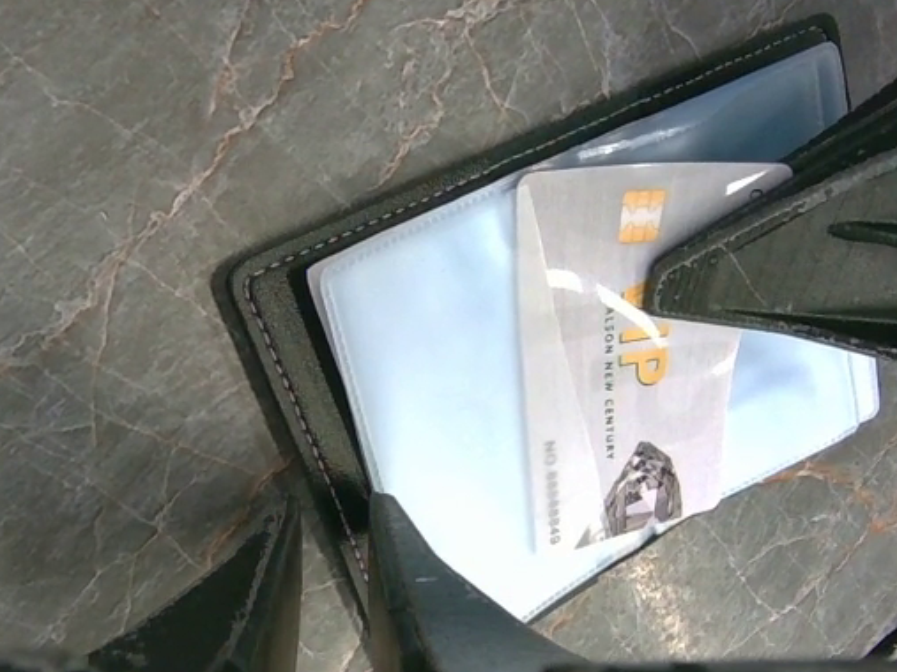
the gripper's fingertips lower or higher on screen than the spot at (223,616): higher
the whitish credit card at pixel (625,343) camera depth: 169mm
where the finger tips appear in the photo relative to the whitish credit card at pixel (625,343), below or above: below
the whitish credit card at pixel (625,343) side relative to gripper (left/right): right
